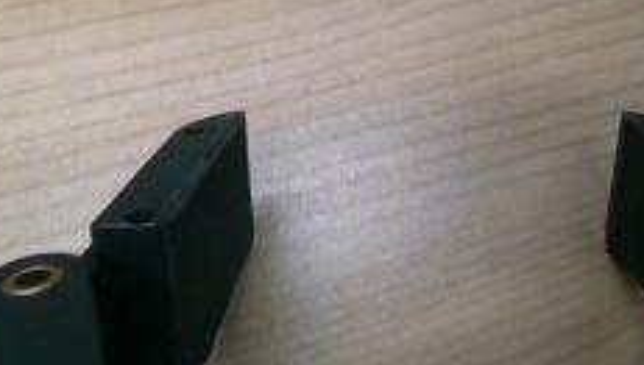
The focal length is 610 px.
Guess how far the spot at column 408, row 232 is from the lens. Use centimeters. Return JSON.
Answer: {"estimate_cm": 10.8}
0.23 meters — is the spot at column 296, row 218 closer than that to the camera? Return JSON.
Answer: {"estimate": true}
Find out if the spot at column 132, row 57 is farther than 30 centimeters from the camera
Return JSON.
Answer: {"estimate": false}
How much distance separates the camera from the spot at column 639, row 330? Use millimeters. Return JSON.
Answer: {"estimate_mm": 98}
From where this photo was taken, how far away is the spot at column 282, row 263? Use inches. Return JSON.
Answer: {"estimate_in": 4.2}
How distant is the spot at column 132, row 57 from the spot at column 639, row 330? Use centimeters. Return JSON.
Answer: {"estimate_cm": 10.8}
